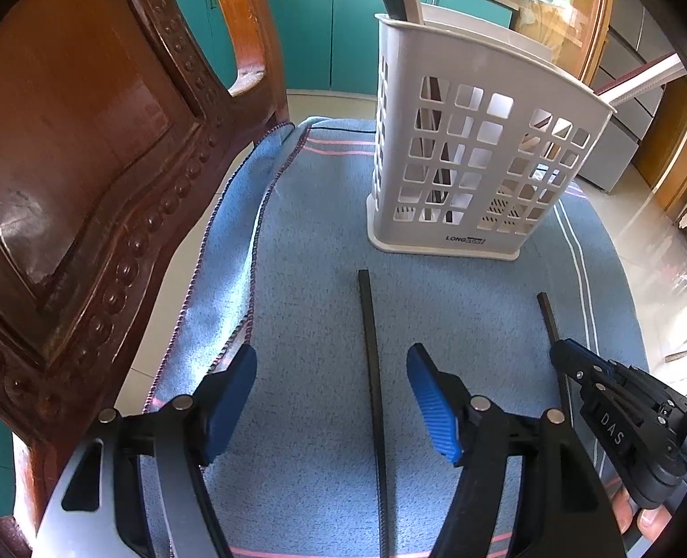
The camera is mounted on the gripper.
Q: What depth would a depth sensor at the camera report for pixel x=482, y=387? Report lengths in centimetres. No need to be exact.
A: 16 centimeters
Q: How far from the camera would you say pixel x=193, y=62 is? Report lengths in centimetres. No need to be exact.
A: 10 centimeters
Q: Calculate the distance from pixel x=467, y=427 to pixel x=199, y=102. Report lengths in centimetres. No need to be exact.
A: 20 centimeters
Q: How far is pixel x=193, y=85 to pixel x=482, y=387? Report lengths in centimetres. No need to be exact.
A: 26 centimeters
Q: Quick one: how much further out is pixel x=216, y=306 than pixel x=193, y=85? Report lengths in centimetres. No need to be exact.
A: 6 centimeters
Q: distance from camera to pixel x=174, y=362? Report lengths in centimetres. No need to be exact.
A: 15 centimeters
